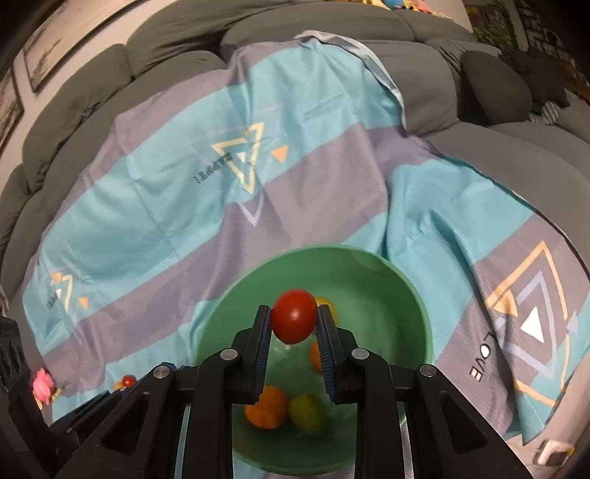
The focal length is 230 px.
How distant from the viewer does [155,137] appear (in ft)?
1.089

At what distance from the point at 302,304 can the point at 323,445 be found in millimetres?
149

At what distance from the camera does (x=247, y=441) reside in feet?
0.496

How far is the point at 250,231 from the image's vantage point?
378mm

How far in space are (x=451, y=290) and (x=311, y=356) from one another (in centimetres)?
18.0

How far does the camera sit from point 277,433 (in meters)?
0.165

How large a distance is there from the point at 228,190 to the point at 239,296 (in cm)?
25.1

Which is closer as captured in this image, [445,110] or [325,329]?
[325,329]

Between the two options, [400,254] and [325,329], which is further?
[400,254]

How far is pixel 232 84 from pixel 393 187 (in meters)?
0.365

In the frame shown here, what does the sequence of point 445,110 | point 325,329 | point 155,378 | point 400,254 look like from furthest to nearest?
point 445,110 > point 400,254 > point 325,329 > point 155,378

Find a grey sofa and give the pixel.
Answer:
[516,155]

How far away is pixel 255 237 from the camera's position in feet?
1.218

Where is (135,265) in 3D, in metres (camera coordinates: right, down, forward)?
(-0.333, 0.025, 0.393)

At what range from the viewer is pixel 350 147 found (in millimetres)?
347

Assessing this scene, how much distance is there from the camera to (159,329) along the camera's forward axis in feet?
1.014

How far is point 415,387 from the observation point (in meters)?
0.063

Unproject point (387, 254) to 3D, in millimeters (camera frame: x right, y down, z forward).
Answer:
(121, 2, 279)
